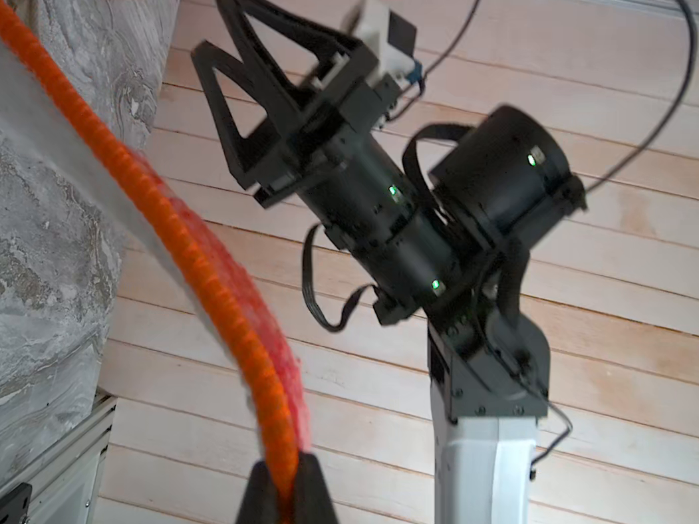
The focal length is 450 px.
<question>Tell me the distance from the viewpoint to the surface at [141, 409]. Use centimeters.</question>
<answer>Around 66.0 centimeters.</answer>
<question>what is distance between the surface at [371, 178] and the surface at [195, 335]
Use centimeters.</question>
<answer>~50.9 centimeters</answer>
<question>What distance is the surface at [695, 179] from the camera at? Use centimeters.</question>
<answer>Looks like 72.0 centimeters.</answer>
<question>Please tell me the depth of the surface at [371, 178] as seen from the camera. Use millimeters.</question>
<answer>About 247 millimeters from the camera.</answer>
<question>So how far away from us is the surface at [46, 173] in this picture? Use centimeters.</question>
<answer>It's about 35.7 centimeters away.</answer>
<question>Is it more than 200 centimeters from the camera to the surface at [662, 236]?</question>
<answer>no</answer>
